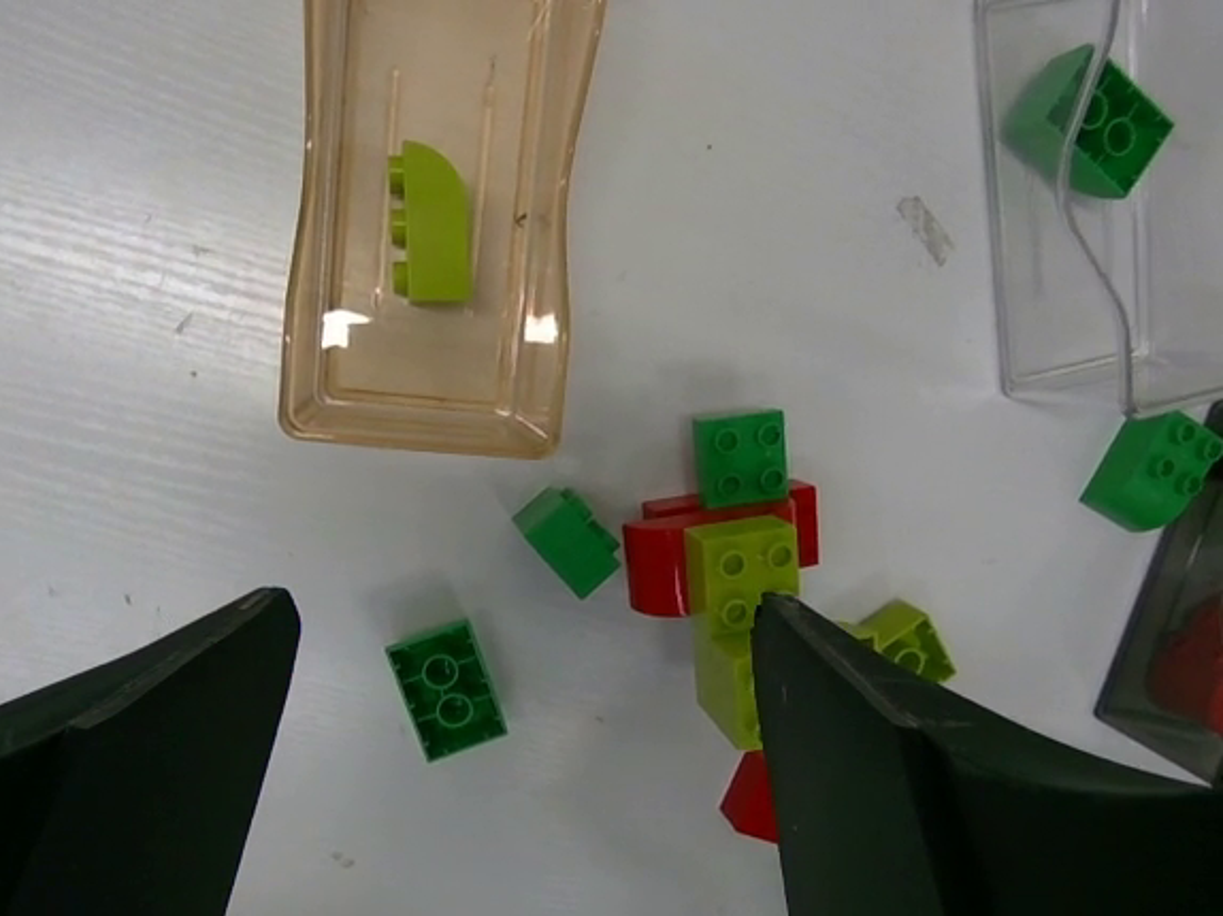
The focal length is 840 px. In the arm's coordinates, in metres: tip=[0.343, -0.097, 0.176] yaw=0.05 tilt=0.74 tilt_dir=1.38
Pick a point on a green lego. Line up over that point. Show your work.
Green lego: pixel (1145, 484)
Going straight down, the gripper lands at: (435, 489)
Gap right in the picture ≈ 0.290 m
Gap up in the picture ≈ -0.002 m
Picture right, in the arm's axes = (cos(yaw), sin(yaw)) = (cos(0.05), sin(0.05)) = (0.999, 0.050)
Picture up, in the arm's axes = (-sin(yaw), cos(yaw)) = (-0.050, 0.999)
Move = gap right × picture right + gap up × picture up = 0.290 × (0.999, 0.050) + (-0.002) × (-0.050, 0.999) = (0.290, 0.013) m
New position = tip + move = (0.343, -0.097) + (0.290, 0.013) = (0.633, -0.084) m
Length of the move = √(0.290² + 0.013²) = 0.290 m
Lined up before moving (within 0.02 m)? 0.290 ≥ 0.02, so no
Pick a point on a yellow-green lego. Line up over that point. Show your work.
Yellow-green lego: pixel (429, 222)
Going straight down, the gripper lands at: (435, 489)
Gap right in the picture ≈ -0.004 m
Gap up in the picture ≈ 0.088 m
Picture right, in the arm's axes = (cos(yaw), sin(yaw)) = (cos(0.05), sin(0.05)) = (0.999, 0.050)
Picture up, in the arm's axes = (-sin(yaw), cos(yaw)) = (-0.050, 0.999)
Move = gap right × picture right + gap up × picture up = -0.004 × (0.999, 0.050) + 0.088 × (-0.050, 0.999) = (-0.008, 0.088) m
New position = tip + move = (0.343, -0.097) + (-0.008, 0.088) = (0.335, -0.009) m
Length of the move = √((-0.008)² + 0.088²) = 0.088 m
Lined up before moving (within 0.02 m)? 0.088 ≥ 0.02, so no
